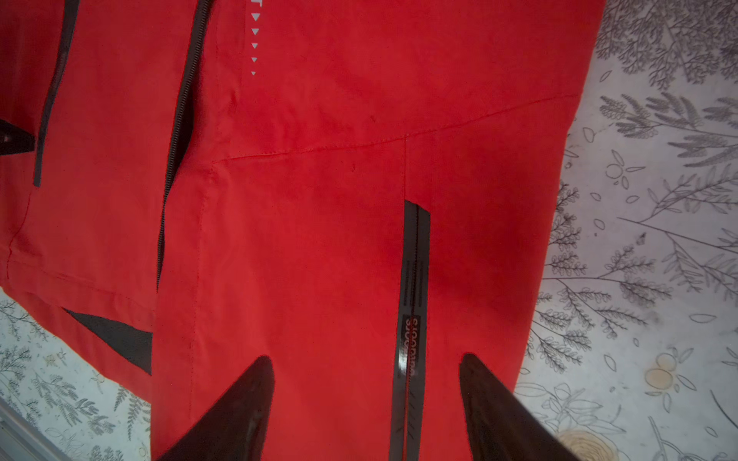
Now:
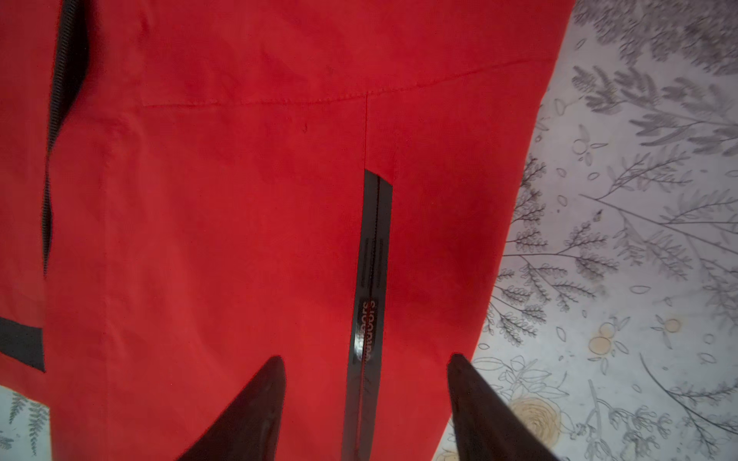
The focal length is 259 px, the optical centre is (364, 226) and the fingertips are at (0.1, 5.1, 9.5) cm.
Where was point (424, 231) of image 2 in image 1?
[456, 255]
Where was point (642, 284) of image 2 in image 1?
[705, 312]
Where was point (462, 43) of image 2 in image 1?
[485, 88]
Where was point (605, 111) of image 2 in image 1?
[640, 135]
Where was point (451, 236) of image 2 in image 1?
[487, 258]
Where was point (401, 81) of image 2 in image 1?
[435, 124]
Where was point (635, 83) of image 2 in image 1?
[670, 106]
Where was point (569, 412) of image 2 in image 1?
[628, 451]
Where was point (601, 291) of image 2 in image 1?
[653, 318]
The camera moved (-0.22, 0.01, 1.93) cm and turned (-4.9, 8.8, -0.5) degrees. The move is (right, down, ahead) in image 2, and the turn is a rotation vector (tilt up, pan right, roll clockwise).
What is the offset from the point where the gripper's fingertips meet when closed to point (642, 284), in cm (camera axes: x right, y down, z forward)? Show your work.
In image 1: (705, 312)
Lens distortion: small
With the camera's turn undone = (705, 312) rotated by (4.9, -8.8, 0.5) degrees = (608, 279)
Parallax in x = 608 − 642 = -34 px
Pixels from centre = 608 − 364 = 244 px
Depth = (focal length × move right − pixels from centre × move ahead) / parallax = (259 × (-0.22) − 244 × 1.93) / (-34) = (-56.98 − 470.92) / (-34) = -527.9 / (-34) = 15.5 cm
Right of the camera ≈ 16.7 cm
Down from the camera ≈ 3.2 cm
From the fingertips = (right, down, depth) − fingertips = (16.7, 3.2, 15.5) − (0.1, 5.1, 9.5) = (16.6, -1.9, 6.0) cm
Is that point where the fingertips would close? no
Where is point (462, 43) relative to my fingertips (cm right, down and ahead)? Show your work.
In image 1: (485, 88)
Lens distortion: small
With the camera's turn undone = (485, 88) rotated by (4.9, -8.8, 0.5) degrees = (445, 68)
Parallax in y = 68 − 43 = 25 px
Pixels from centre = 68 − 226 = -158 px
Depth = (focal length × move down − pixels from centre × move ahead) / parallax = (259 × 0.01 − (-158) × 1.93) / 25 = (2.59 − (-304.94)) / 25 = 307.53 / 25 = 12.3 cm
Right of the camera ≈ 4.7 cm
Down from the camera ≈ -8.1 cm
From the fingertips = (right, down, depth) − fingertips = (4.7, -8.1, 12.3) − (0.1, 5.1, 9.5) = (4.6, -13.2, 2.8) cm
Is that point where the fingertips would close? no
